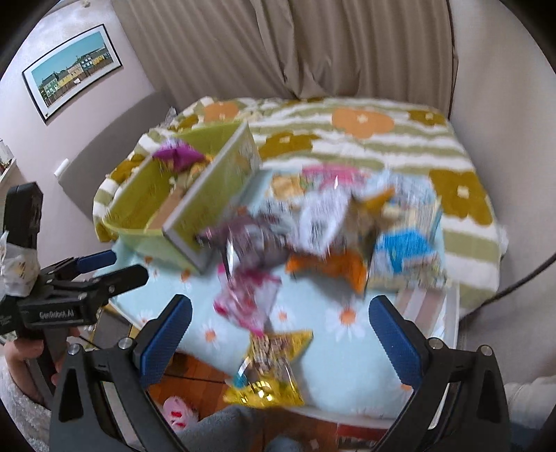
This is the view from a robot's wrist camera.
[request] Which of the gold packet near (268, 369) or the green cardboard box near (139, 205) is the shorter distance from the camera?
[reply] gold packet
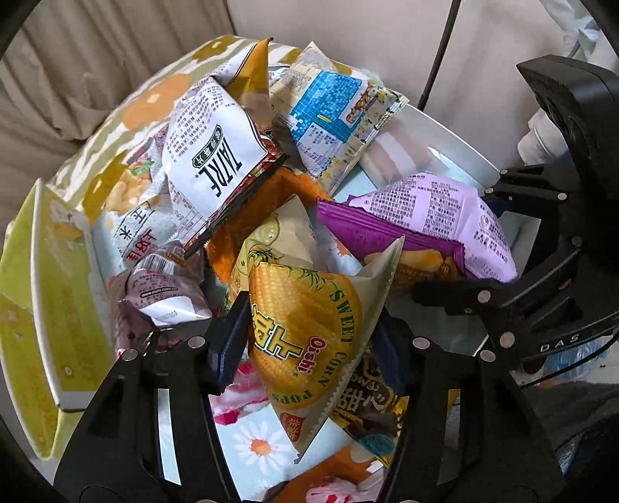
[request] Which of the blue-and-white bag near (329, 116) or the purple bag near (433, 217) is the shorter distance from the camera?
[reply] purple bag
